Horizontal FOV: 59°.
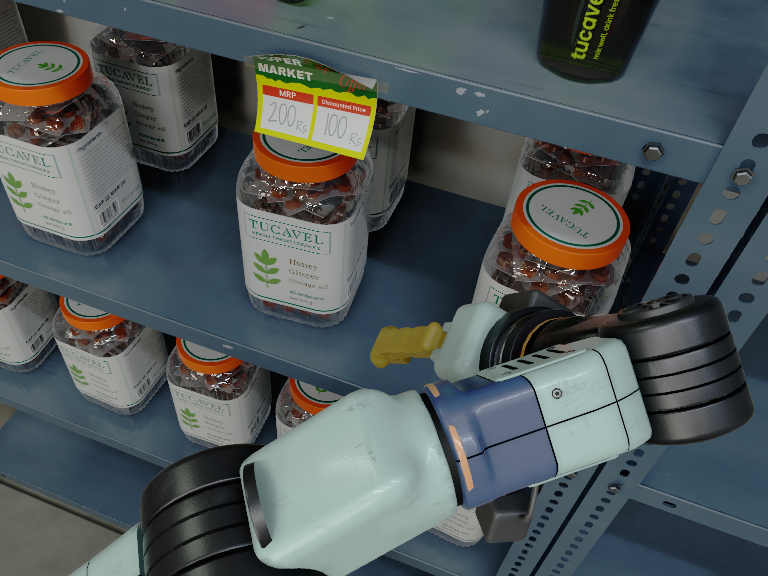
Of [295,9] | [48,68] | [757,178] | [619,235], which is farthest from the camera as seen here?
[48,68]

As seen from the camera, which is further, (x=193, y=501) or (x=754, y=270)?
(x=754, y=270)

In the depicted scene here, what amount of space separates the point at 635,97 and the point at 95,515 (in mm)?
1462

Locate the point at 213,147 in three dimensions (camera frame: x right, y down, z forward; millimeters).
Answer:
(-277, -228, 1090)

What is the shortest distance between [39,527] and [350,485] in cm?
156.2

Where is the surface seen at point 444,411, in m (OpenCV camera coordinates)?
(0.023, 0.047, 0.255)

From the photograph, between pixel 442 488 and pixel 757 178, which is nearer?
pixel 442 488

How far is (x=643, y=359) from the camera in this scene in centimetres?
27.3

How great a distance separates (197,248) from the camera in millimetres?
929

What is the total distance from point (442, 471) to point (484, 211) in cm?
81.6

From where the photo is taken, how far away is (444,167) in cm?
111.0

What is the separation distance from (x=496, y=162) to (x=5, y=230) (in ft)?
2.376

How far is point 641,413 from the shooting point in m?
0.270

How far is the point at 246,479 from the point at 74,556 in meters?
1.474

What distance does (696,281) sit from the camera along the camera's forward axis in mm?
525

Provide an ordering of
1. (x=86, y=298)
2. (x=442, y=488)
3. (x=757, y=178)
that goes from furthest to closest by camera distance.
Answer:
(x=86, y=298) → (x=757, y=178) → (x=442, y=488)

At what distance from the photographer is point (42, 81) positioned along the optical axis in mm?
749

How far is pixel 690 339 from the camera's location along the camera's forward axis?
262mm

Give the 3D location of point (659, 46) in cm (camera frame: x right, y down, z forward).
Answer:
(22.3, -19.5, 54.3)

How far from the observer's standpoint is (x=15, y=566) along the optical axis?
145.9cm

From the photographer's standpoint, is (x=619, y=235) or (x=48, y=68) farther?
(x=48, y=68)

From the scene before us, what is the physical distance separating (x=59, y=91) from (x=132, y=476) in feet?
3.452

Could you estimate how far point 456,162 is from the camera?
1.095 m
